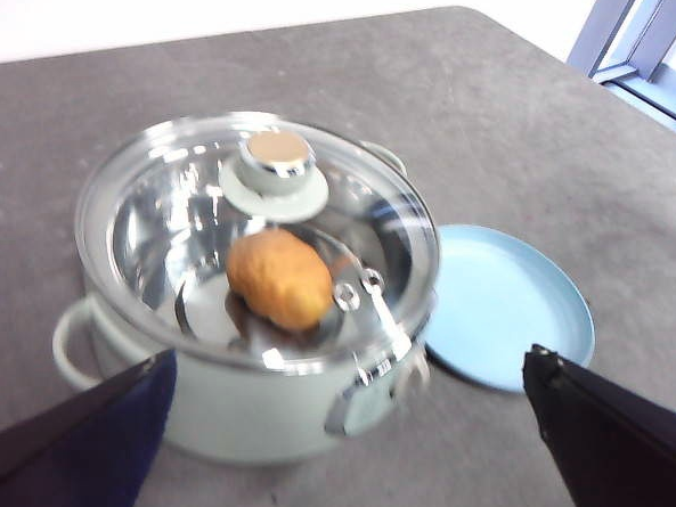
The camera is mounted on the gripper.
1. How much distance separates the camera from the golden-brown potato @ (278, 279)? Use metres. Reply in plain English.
That's 0.370 m.
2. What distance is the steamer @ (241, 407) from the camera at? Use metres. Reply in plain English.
Maybe 0.304 m.
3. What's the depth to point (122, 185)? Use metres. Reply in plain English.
0.364 m, roughly.
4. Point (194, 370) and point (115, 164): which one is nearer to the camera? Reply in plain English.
Point (194, 370) is closest.
